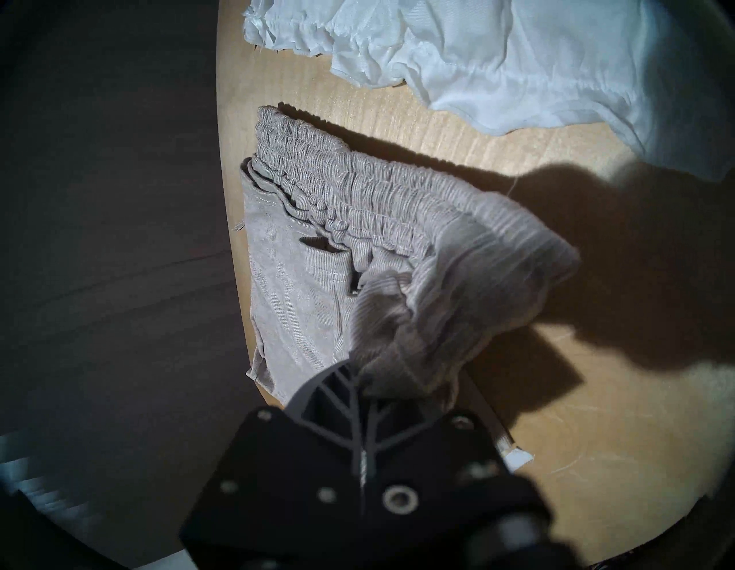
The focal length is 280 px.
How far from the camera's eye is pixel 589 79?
74mm

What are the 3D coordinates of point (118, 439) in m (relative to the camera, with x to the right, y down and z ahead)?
(-1.255, 0.800, 1.163)

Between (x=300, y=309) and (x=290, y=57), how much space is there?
8.99 inches

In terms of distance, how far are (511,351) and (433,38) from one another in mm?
148

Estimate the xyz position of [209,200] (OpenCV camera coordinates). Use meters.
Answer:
(-0.529, -0.287, 0.916)

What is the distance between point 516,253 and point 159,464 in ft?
7.281

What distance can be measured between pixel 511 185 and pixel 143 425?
180.3 centimetres

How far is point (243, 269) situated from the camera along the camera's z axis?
0.470m

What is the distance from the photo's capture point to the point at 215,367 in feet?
4.446

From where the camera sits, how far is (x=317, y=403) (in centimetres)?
8.8

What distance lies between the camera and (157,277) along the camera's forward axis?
93.5 cm

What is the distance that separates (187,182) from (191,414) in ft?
4.122

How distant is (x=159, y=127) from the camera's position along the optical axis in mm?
693

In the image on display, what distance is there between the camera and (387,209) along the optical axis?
0.146 m

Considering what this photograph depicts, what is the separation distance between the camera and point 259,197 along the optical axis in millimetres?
265

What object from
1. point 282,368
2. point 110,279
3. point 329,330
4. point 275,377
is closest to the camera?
point 329,330

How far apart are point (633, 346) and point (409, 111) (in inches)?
5.97

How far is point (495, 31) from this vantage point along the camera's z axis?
8.6 cm

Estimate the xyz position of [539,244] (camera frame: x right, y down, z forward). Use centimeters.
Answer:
(5.9, -1.3, 8.8)

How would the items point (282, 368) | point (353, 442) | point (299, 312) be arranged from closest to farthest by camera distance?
point (353, 442)
point (299, 312)
point (282, 368)

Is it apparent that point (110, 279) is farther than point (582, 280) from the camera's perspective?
Yes

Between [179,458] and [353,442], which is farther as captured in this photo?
[179,458]

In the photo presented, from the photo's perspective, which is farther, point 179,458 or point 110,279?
point 179,458
